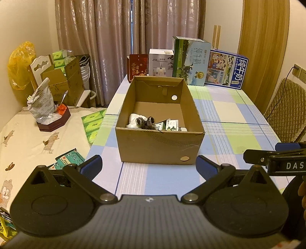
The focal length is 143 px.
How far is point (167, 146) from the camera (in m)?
0.345
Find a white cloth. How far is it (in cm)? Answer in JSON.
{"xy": [134, 119], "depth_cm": 47.5}
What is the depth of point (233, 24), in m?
0.723
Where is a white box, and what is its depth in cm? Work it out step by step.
Location: (160, 62)
Endpoints: (147, 61), (173, 63)
Apparent span = sqrt((173 - 147)^2 + (63 - 61)^2) = 26 px
True span ≈ 13.5 cm
Depth = focal length * true span / apparent span = 143 * 13.5 / 26 = 74.2 cm
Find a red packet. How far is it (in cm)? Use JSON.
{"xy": [137, 66], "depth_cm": 75.7}
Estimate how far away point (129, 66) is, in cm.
75.3
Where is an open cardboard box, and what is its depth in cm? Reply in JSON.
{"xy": [158, 147], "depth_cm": 35.1}
